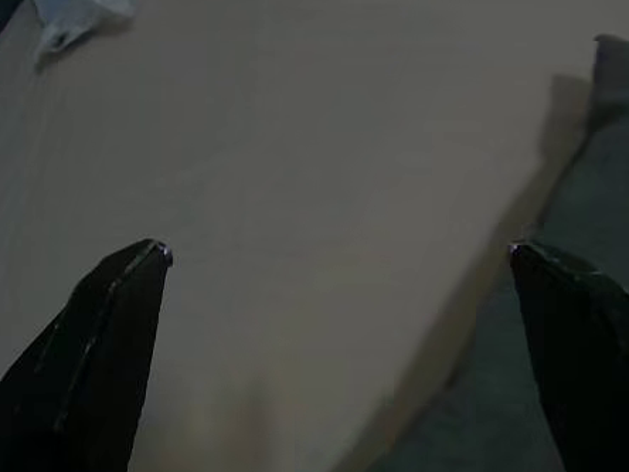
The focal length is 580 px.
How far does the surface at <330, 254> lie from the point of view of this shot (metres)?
0.433 metres or so.
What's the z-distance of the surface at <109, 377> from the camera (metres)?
I'd estimate 0.080 metres.
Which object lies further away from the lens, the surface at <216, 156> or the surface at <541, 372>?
My answer is the surface at <216, 156>.
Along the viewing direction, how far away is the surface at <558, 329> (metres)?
0.093 metres from the camera.
